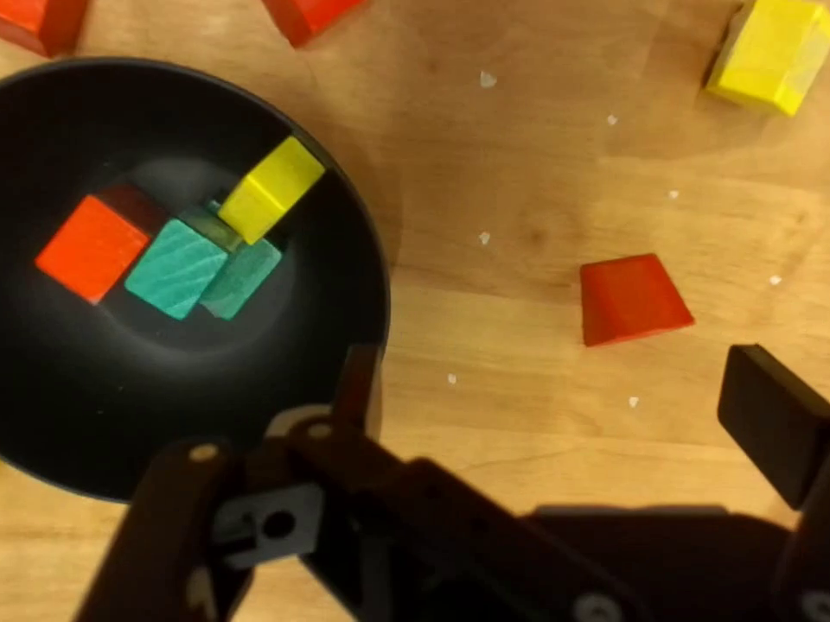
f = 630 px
1. From the camera, how far is the red wedge at (632,297)?
A) 23 in B) 12 in C) 6 in
B) 12 in
2. 0.9 in: is the red wedge at (632,297) wider than that?
A) No B) Yes
B) Yes
3. Any idea how far the yellow block at (273,185) is from the red block at (92,246)?
A) 1 in B) 3 in
B) 3 in
